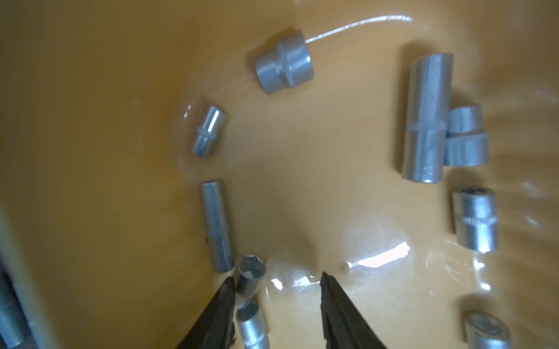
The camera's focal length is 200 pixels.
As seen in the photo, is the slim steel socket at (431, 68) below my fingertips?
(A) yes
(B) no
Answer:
B
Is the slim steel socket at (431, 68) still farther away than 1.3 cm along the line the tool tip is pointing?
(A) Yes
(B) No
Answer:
A
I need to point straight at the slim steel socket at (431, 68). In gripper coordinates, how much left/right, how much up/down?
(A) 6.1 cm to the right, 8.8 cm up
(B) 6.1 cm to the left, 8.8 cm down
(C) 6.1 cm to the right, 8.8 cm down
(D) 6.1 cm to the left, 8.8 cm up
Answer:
A
